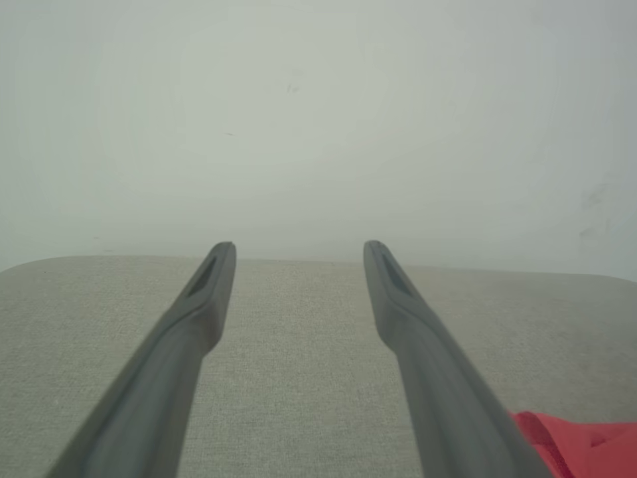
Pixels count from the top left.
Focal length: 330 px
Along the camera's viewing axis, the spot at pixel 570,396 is 30.6cm out.
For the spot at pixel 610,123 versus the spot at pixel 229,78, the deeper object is the spot at pixel 610,123.
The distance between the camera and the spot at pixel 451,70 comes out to 60.0cm.
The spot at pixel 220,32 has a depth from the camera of 52.8cm.
